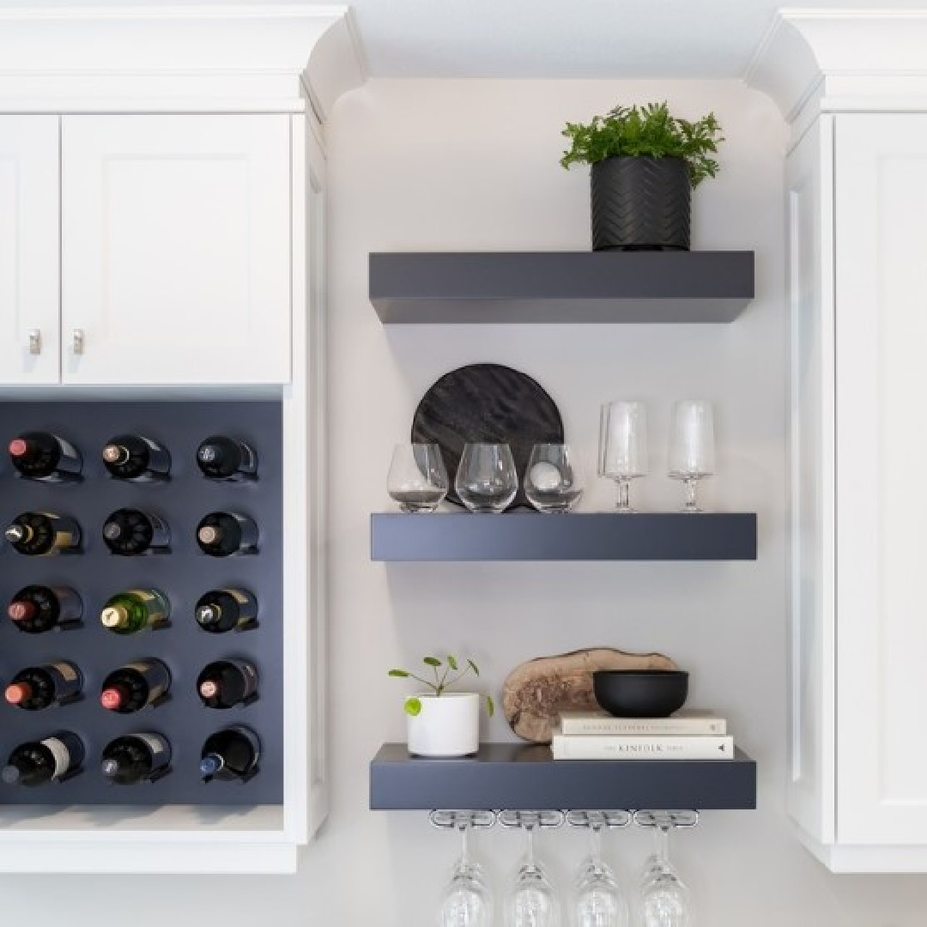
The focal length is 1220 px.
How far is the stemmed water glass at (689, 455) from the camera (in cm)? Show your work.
Endpoints: (696, 400), (688, 511)
Real span ~ 19.8 cm
Apparent span = sqrt((696 - 688)**2 + (511 - 400)**2) = 111 px
Depth = focal length * real span / apparent span = 1220 * 19.8 / 111 = 217.6 cm
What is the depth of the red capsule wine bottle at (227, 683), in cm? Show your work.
Endpoints: (196, 684), (259, 684)
Real span ~ 11.4 cm
Apparent span = 259 - 196 = 63 px
Depth = focal length * real span / apparent span = 1220 * 11.4 / 63 = 220.8 cm
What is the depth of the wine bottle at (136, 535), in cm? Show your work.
Endpoints: (102, 532), (170, 532)
Real span ~ 12.6 cm
Apparent span = 170 - 102 = 68 px
Depth = focal length * real span / apparent span = 1220 * 12.6 / 68 = 226.1 cm
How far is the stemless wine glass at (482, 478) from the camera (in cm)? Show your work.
Endpoints: (486, 443), (486, 513)
Real span ~ 12.3 cm
Apparent span = 513 - 443 = 70 px
Depth = focal length * real span / apparent span = 1220 * 12.3 / 70 = 214.4 cm
